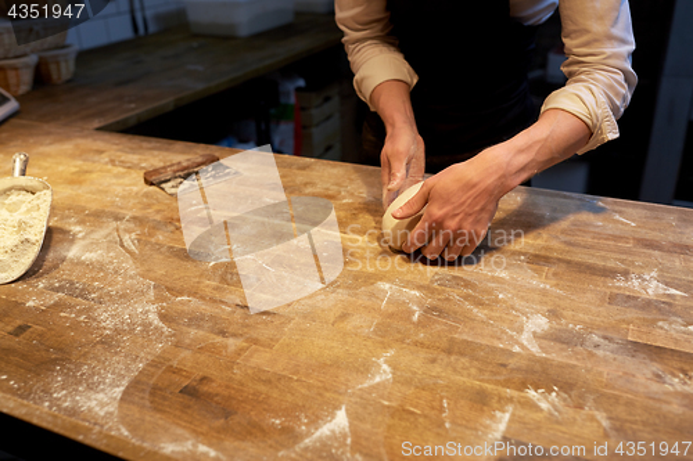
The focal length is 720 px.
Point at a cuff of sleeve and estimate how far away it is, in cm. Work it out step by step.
Position in the image: (585, 115)
Opposite edges: (552, 93), (616, 137)
Size in pixels = sqrt((616 - 552)^2 + (137 - 93)^2) = 78 px
Actual size ≈ 11.9 cm
Depth = focal length * actual size / size in pixels = 720 * 11.9 / 78 = 109.8 cm
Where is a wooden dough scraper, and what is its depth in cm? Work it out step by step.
Position in the image: (186, 169)
Opposite edges: (144, 179), (239, 172)
Size in pixels = sqrt((239 - 144)^2 + (179 - 172)^2) = 95 px
Actual size ≈ 17.8 cm
Depth = focal length * actual size / size in pixels = 720 * 17.8 / 95 = 134.9 cm
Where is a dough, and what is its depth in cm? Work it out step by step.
Position in the image: (401, 224)
Opposite edges: (391, 248), (417, 183)
Size in pixels = sqrt((417 - 391)^2 + (248 - 183)^2) = 70 px
Actual size ≈ 10.8 cm
Depth = focal length * actual size / size in pixels = 720 * 10.8 / 70 = 111.1 cm
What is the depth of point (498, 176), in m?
1.085
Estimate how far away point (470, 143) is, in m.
1.531
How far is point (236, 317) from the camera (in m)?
0.993
